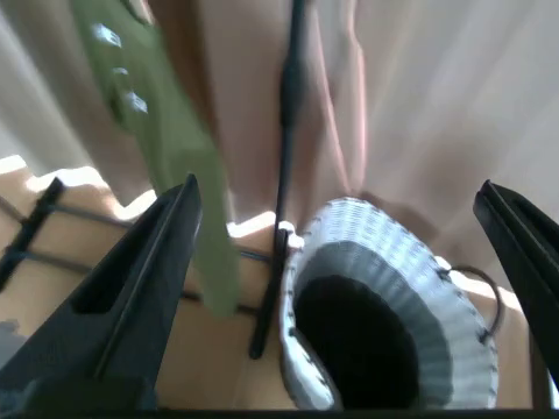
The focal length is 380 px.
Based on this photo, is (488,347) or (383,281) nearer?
(488,347)

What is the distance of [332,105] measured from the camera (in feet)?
2.285

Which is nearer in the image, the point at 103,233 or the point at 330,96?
the point at 330,96

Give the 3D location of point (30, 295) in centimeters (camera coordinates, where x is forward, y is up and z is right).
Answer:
(105.1, -22.6, -65.1)

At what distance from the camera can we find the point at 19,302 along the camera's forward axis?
1042 millimetres

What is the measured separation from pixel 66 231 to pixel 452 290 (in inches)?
40.61

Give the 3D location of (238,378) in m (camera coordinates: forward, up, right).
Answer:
(0.959, -0.425, -0.101)

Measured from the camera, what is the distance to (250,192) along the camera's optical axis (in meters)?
1.016

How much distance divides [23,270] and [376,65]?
1.046m

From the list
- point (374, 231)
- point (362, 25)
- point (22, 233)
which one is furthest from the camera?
point (22, 233)

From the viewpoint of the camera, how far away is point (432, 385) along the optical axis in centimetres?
78.4

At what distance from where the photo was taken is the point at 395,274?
2.724 feet

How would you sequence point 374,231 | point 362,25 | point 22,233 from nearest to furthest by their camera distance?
1. point 362,25
2. point 374,231
3. point 22,233

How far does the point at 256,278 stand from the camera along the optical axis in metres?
1.073

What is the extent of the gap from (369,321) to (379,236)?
0.818ft

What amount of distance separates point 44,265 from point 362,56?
3.262 feet

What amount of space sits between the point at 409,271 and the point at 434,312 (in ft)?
0.318

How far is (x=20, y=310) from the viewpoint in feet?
3.394

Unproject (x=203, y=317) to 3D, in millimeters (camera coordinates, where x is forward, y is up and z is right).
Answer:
(1025, -286, -199)

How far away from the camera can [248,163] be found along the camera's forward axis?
0.894 meters

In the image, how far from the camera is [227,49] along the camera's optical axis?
0.604 meters

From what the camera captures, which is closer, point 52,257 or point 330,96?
point 330,96

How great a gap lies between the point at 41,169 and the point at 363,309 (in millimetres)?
1039
